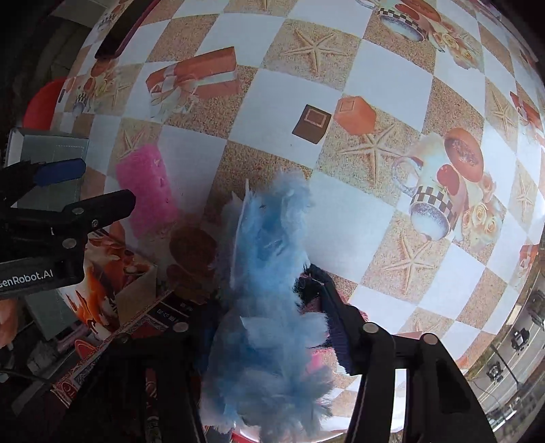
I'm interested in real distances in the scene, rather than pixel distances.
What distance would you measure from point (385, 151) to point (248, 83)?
111 mm

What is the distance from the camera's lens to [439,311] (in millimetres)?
144

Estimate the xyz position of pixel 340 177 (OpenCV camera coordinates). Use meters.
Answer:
(0.045, -0.038, 0.134)

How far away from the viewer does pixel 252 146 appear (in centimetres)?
13.8

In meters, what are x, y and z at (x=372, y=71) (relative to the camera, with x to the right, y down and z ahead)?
(0.073, -0.121, 0.109)

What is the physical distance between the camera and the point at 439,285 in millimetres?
139

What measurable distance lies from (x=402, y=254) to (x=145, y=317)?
192 mm

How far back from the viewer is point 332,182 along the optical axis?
0.136m

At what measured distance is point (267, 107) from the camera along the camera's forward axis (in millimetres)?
130

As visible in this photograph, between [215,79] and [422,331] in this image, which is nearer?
[215,79]

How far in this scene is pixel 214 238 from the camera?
15.9 cm

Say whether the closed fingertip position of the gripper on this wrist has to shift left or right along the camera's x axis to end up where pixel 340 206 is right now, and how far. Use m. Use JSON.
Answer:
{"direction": "right", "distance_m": 0.044}

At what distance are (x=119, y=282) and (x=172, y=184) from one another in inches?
3.59

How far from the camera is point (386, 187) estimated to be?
130 millimetres

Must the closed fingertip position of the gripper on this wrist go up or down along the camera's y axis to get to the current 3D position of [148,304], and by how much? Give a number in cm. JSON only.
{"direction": "down", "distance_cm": 3.3}

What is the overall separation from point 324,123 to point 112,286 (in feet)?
0.644

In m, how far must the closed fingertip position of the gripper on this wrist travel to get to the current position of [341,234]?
0.060

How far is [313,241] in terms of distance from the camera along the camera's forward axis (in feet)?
0.485

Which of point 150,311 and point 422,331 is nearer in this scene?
point 150,311

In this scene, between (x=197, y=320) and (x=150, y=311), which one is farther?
(x=150, y=311)

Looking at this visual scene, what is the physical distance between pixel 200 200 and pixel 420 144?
0.173m

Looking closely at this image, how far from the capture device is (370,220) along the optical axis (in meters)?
0.138

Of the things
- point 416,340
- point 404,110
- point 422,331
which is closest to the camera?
point 416,340

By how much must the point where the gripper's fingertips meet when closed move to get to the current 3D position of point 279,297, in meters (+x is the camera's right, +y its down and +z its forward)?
(0.001, -0.009, -0.044)

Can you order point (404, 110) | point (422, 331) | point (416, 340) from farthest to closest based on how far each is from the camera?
point (422, 331)
point (404, 110)
point (416, 340)

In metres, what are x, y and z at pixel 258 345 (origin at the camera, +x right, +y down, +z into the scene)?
(-0.006, 0.040, 0.067)

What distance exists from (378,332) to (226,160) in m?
0.141
